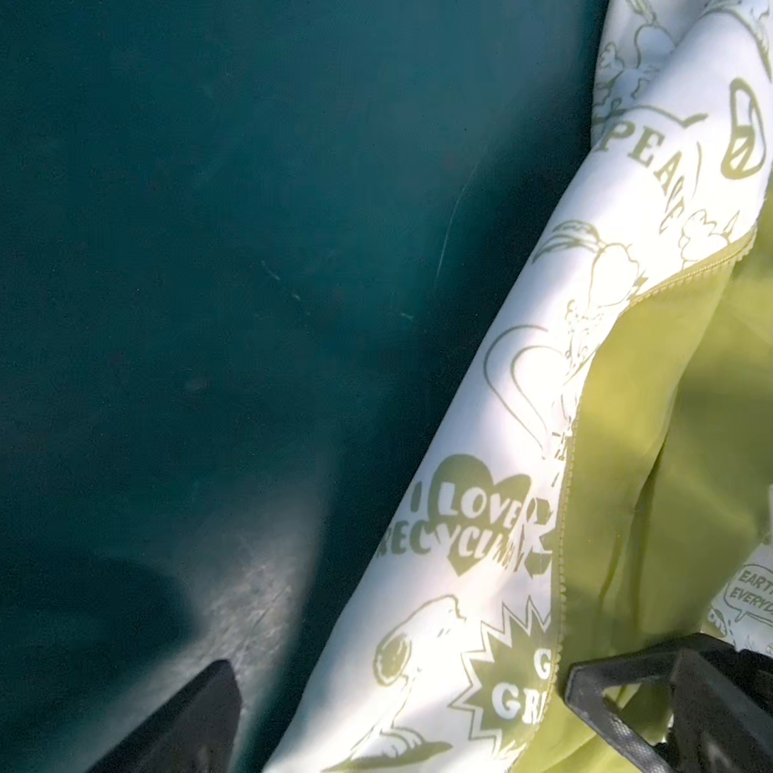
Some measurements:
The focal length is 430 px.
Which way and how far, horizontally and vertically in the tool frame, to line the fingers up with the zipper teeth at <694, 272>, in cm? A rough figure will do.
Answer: right by 10 and up by 6
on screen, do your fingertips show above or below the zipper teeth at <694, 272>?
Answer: below
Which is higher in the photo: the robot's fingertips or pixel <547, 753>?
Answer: the robot's fingertips
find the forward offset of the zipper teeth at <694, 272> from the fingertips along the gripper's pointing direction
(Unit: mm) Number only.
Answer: 116
